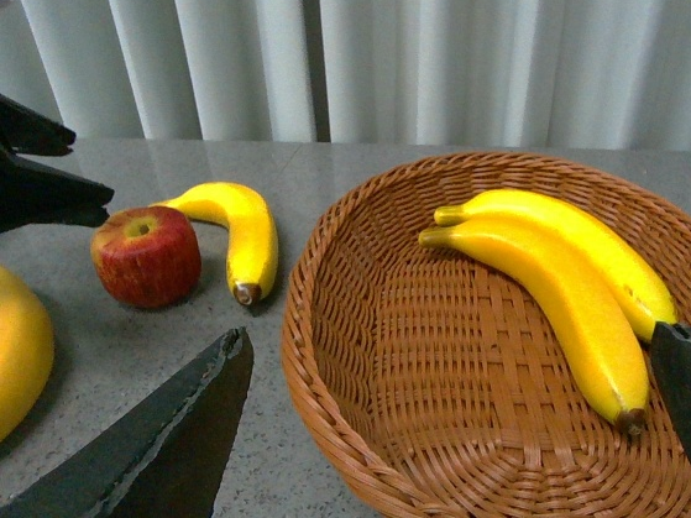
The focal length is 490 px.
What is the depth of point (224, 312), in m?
0.350
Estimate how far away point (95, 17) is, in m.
0.619
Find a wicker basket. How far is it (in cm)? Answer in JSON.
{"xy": [433, 388], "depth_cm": 27.7}
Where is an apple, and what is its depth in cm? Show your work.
Pixel: (144, 249)
Opposite edges: (134, 207), (159, 307)
Size in the image = sqrt((159 - 134)^2 + (307 - 207)^2) = 103 px
Physical size ≈ 7.6 cm
Depth = focal length * physical size / size in the image = 490 * 7.6 / 103 = 36.2 cm
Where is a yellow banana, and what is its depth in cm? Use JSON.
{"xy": [640, 292], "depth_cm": 30.0}
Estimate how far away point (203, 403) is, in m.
0.078
